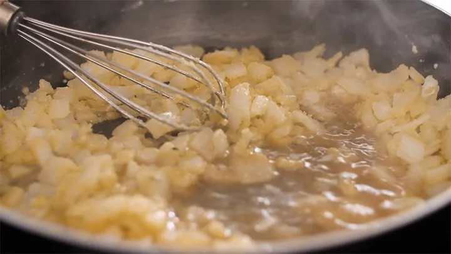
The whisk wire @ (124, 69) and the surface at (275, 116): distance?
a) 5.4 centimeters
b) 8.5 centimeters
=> b
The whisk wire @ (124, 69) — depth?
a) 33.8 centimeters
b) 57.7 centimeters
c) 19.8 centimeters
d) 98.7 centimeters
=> a
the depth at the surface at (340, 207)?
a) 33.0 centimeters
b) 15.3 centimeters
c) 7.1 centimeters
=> a
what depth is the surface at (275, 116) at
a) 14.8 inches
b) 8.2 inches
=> a
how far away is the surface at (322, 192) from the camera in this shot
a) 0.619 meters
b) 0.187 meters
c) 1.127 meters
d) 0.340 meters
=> d
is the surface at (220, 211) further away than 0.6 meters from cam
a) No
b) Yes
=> a
